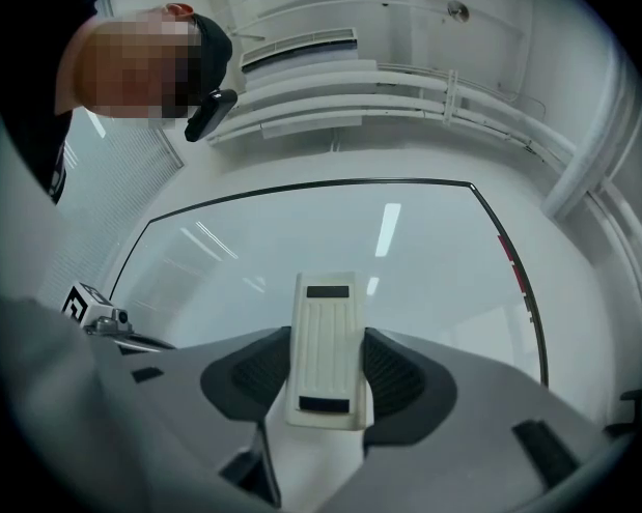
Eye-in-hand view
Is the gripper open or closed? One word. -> Closed
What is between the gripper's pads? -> A pale rectangular object with black strips is between the gripper's dark pads.
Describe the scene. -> A gripper with dark pads holds a pale, ribbed rectangular object with a black strip near each end. Beyond it is a glossy white surface with a dark edge that reflects ceiling lights. A person in a dark cap with a blurred face is at the upper left, and white pipes run along the wall.
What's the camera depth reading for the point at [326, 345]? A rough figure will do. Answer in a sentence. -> The camera's distance to the point at [326, 345] comes out to 4 inches.
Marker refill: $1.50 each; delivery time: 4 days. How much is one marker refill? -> $1.50
